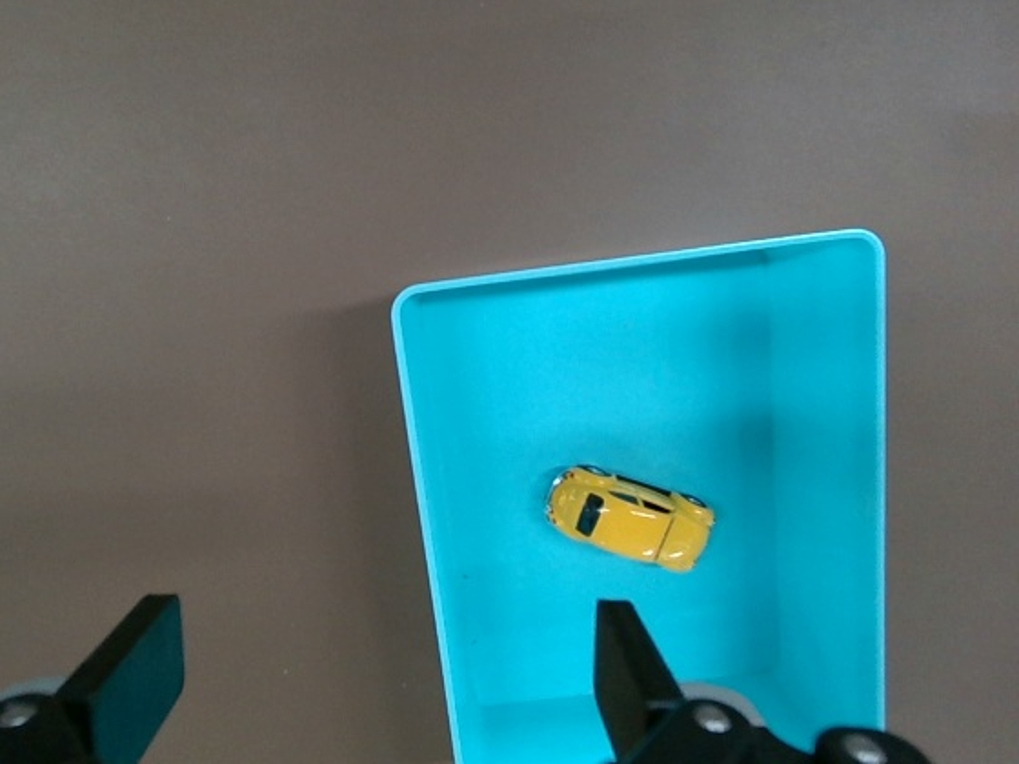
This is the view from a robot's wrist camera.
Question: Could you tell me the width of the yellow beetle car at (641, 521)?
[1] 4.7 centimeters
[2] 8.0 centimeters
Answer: 1

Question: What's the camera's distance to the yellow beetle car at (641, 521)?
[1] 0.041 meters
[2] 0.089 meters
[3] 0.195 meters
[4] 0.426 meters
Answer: 4

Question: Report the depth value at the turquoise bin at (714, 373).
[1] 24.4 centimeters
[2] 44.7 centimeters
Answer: 2

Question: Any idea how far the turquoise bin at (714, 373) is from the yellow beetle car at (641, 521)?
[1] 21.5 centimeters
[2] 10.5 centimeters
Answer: 2

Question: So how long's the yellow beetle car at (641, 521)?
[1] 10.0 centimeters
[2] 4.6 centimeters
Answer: 1

